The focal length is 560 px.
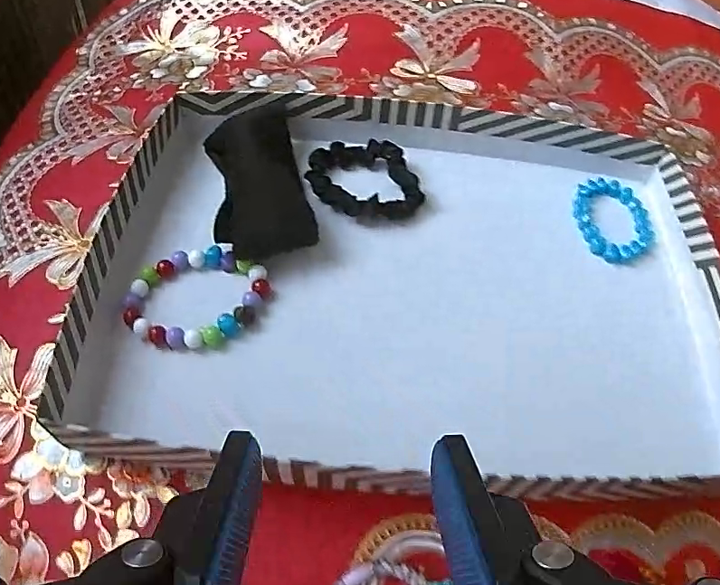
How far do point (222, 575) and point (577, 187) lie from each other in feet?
1.059

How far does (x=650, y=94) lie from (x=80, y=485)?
1.662 ft

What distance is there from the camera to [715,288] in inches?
10.56

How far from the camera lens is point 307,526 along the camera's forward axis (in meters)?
0.217

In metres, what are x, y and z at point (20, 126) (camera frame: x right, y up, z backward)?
(-0.266, 0.135, -0.368)

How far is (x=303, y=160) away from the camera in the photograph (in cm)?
34.2

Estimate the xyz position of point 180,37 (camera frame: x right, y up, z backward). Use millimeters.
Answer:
(-151, 219, -424)

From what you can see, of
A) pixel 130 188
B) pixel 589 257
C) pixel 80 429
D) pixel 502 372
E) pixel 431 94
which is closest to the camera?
pixel 80 429

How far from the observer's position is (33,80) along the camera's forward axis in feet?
1.803

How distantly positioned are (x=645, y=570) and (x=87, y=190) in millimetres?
381

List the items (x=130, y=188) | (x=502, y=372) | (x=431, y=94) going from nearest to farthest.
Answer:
(x=502, y=372)
(x=130, y=188)
(x=431, y=94)

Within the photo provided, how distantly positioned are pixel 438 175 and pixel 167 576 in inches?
11.84

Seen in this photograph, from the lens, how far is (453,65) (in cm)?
41.9

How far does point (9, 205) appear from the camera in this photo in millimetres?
318

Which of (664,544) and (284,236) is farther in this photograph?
(284,236)

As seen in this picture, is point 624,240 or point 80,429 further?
point 624,240

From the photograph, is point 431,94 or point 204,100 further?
point 431,94

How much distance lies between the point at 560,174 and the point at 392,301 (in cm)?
15.7

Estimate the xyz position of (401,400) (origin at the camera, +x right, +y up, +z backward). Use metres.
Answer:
(0.019, -0.049, -0.251)

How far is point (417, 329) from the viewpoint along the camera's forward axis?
274 mm

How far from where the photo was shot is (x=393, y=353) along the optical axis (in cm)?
26.5

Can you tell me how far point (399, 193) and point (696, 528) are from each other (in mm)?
248

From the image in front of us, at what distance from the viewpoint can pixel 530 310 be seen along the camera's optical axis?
28.4 centimetres
